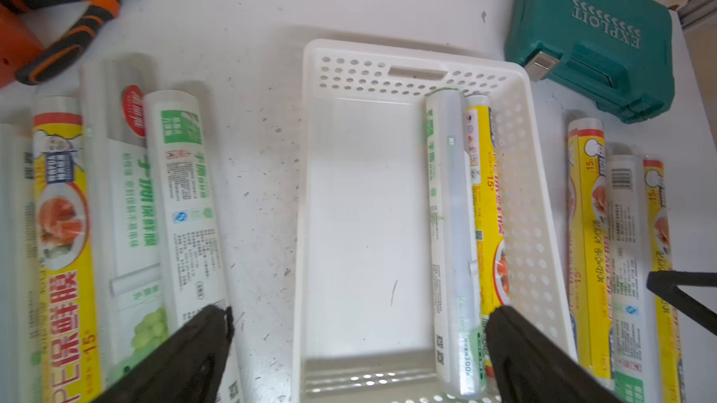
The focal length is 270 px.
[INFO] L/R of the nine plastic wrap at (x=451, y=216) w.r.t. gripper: right
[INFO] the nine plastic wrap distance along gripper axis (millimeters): 179
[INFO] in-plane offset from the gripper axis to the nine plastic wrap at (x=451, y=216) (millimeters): right by 100; down by 94
